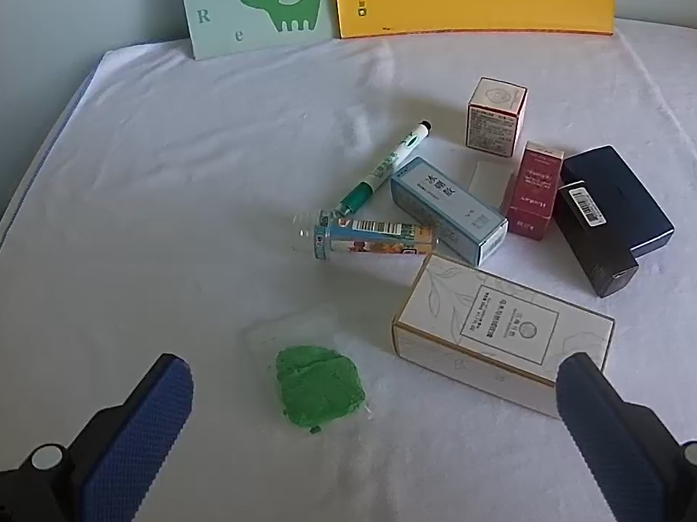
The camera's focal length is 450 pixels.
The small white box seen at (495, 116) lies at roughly 0.309 m from the camera.
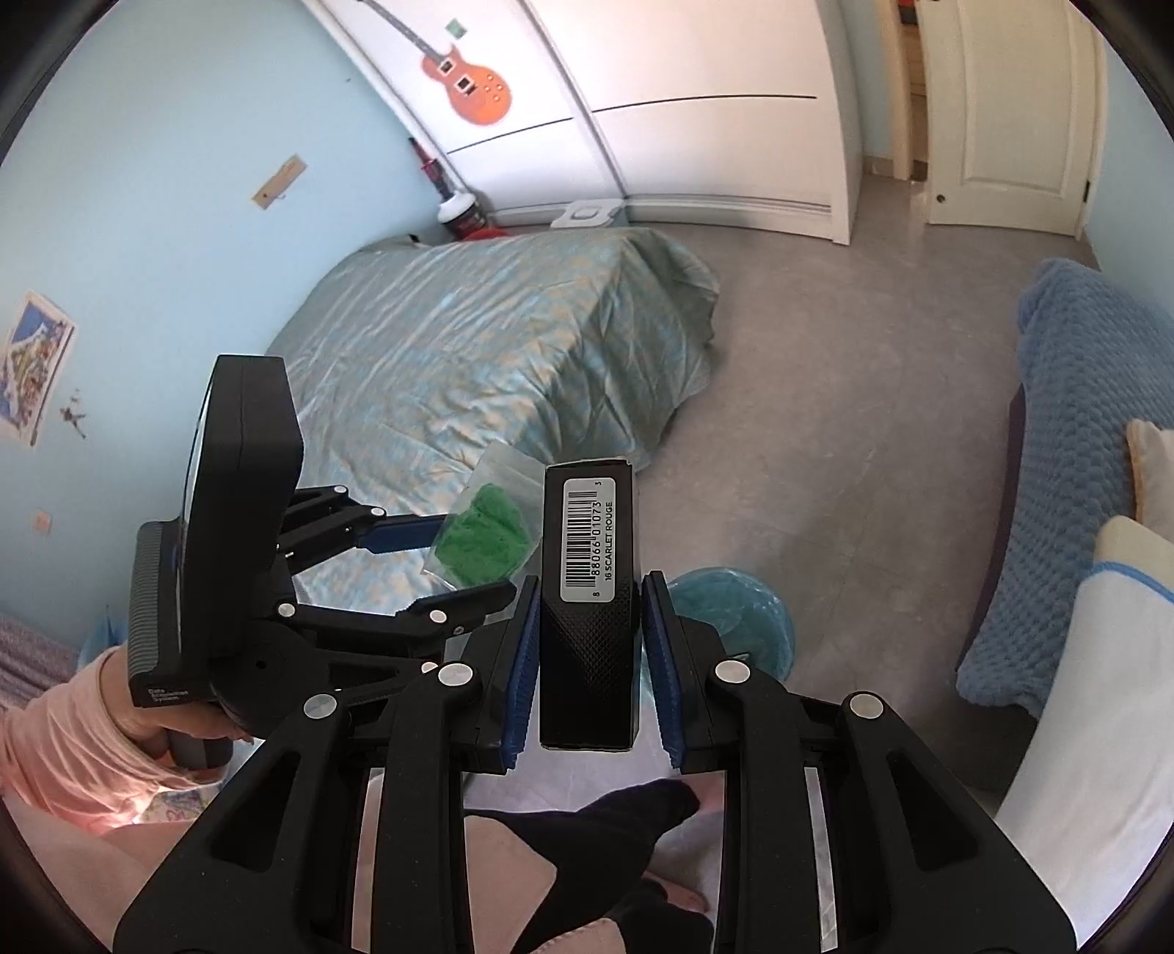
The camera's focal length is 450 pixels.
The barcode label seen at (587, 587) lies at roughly 0.111 m from the camera.
